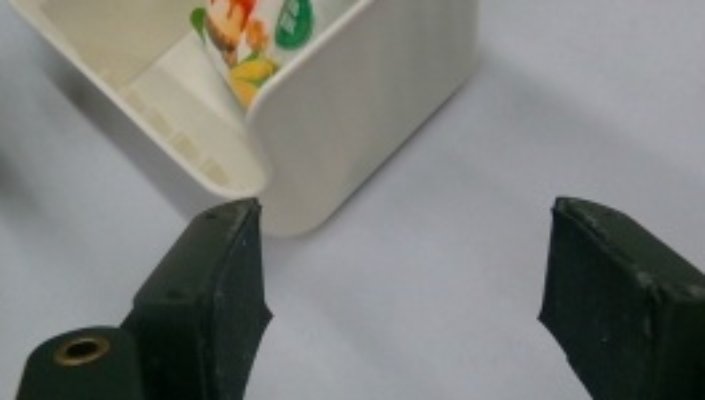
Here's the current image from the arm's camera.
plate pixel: not in this picture
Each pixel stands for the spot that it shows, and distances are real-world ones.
pixel (x=687, y=33)–pixel (x=303, y=220) distance: 186 mm
